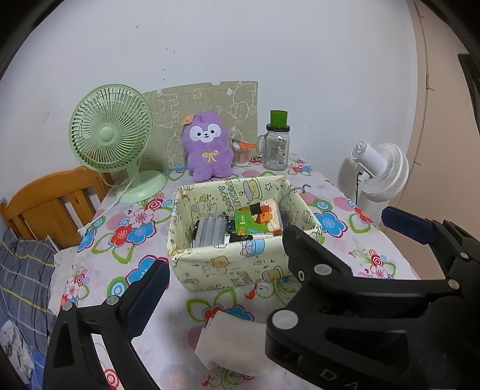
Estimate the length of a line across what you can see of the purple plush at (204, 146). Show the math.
True span ~ 12.3 cm
Edges: (186, 151), (227, 141)
Span in the image = sqrt((227 - 186)**2 + (151 - 141)**2) = 42 px
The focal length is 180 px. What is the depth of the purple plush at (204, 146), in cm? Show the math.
Distance = focal length * true span / span in the image = 180 * 12.3 / 42 = 52.7 cm
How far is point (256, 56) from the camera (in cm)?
44.7
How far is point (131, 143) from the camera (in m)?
0.34
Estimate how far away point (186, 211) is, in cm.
30.8
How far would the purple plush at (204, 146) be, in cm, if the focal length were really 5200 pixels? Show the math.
Distance = focal length * true span / span in the image = 5200 * 12.3 / 42 = 1522.9 cm
